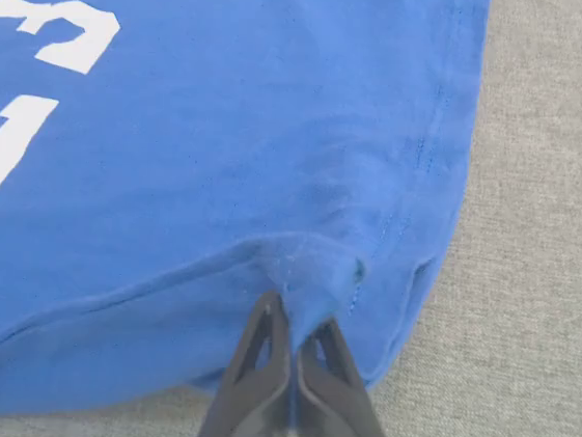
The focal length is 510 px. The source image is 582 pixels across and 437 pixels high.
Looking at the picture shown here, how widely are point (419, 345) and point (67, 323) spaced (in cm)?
11.2

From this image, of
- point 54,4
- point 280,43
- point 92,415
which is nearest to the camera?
point 92,415

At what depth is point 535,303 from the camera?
0.18 meters

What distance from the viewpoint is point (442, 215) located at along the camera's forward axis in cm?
18.2

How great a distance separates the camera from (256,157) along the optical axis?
19.2 centimetres

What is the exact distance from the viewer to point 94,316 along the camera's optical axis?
0.15 metres

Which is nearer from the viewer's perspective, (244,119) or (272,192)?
(272,192)

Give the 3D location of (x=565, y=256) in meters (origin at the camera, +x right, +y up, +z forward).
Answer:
(0.098, -0.014, 0.186)

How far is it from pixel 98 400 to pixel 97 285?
0.04 m

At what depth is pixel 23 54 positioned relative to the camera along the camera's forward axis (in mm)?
231

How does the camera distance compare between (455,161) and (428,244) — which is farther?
(455,161)

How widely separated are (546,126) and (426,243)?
0.313ft

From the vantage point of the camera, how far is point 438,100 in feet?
0.69

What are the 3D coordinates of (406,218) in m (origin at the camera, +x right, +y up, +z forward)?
(0.038, 0.000, 0.172)

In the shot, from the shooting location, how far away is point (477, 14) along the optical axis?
246mm

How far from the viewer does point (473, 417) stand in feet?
0.51

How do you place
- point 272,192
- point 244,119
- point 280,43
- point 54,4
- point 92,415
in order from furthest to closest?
point 54,4, point 280,43, point 244,119, point 272,192, point 92,415

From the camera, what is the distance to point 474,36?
238 mm

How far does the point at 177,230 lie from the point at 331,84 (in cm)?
8.8

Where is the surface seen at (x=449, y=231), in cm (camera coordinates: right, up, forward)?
(5.5, -0.5, 18.0)

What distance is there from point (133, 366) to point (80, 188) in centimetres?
7.5

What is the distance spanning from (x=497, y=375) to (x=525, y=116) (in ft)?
0.39

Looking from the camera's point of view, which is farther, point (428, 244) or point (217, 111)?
point (217, 111)
